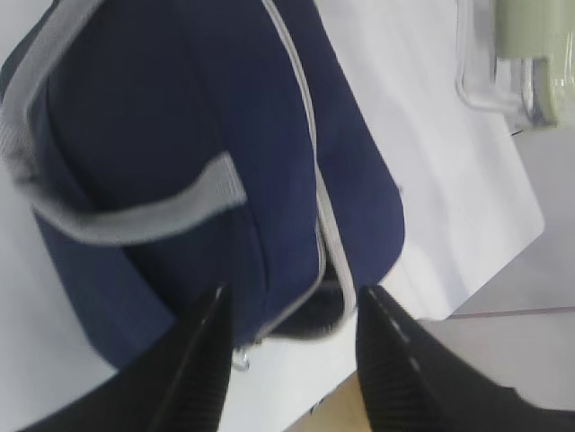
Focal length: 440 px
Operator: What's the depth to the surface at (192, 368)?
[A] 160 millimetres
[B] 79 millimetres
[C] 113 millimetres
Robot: [B] 79 millimetres
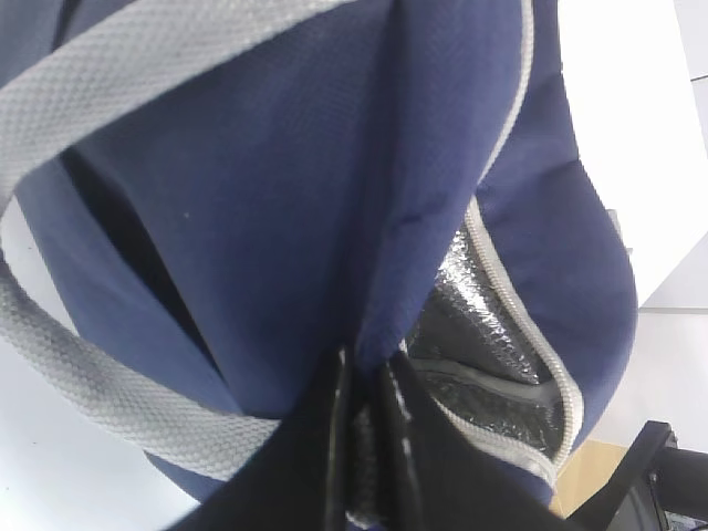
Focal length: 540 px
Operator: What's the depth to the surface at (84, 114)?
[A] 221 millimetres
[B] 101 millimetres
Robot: [B] 101 millimetres
